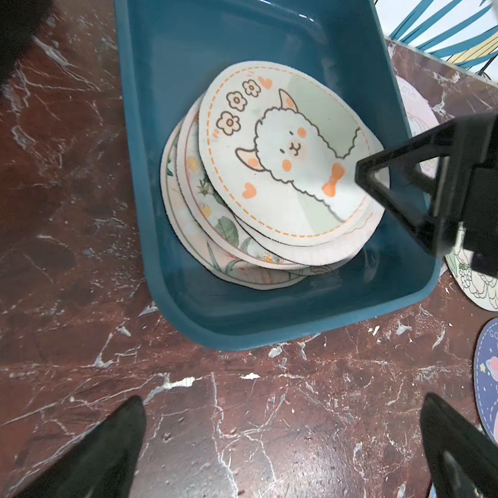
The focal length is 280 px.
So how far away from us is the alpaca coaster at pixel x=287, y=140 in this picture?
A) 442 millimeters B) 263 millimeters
B) 263 millimeters

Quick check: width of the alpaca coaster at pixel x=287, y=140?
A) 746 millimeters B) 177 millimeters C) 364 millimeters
B) 177 millimeters

